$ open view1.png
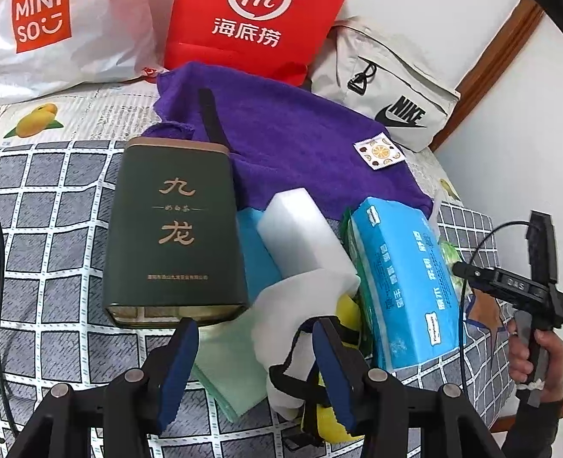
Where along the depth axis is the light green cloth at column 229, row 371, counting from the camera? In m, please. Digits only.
0.152
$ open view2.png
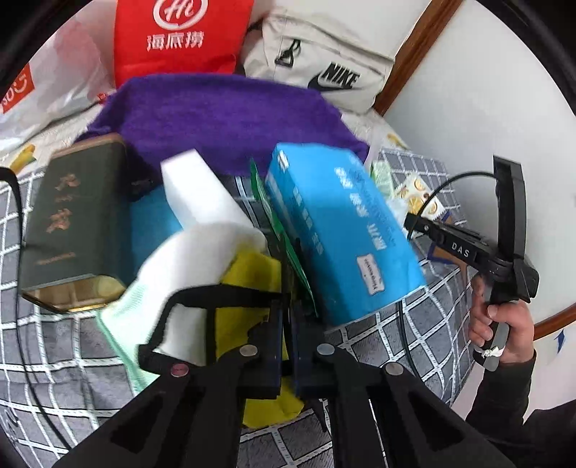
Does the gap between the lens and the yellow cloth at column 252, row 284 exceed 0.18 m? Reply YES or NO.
NO.
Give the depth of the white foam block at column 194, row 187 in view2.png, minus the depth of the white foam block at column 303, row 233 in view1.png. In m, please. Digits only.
-0.053
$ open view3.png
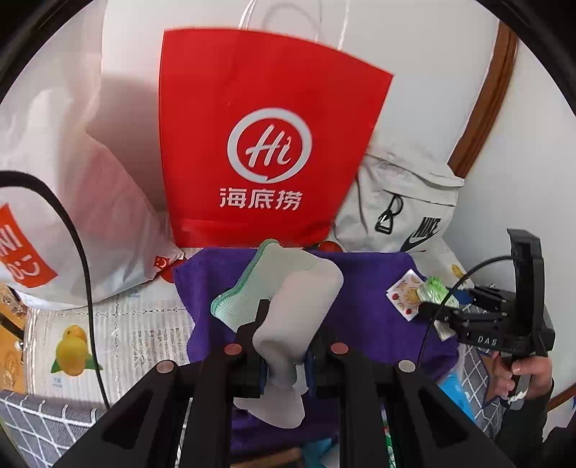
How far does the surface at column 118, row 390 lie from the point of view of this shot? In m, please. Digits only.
0.149
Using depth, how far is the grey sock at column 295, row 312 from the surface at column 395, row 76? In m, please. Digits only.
0.454
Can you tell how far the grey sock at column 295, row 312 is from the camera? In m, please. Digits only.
0.086
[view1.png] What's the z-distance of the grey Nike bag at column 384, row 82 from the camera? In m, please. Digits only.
0.382
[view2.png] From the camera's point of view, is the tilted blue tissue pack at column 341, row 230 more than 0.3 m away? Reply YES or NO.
NO.
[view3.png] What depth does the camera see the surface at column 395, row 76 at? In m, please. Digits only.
0.281
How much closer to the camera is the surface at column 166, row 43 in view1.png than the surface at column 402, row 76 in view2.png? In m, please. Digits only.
0.165
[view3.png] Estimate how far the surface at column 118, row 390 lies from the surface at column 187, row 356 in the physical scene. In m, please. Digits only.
0.095
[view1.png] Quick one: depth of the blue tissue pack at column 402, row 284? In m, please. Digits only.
0.198
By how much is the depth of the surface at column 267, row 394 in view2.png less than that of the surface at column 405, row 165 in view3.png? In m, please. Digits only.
0.218
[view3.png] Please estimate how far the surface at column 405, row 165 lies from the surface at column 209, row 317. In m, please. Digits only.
0.331
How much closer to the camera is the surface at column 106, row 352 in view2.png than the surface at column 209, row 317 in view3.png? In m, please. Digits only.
0.101
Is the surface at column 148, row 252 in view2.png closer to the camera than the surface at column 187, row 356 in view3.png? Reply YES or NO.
YES.
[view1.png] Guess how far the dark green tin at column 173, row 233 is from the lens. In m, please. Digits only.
0.134
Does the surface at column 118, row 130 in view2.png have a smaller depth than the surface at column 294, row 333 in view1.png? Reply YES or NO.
NO.
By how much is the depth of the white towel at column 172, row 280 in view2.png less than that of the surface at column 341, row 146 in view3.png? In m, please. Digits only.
0.130
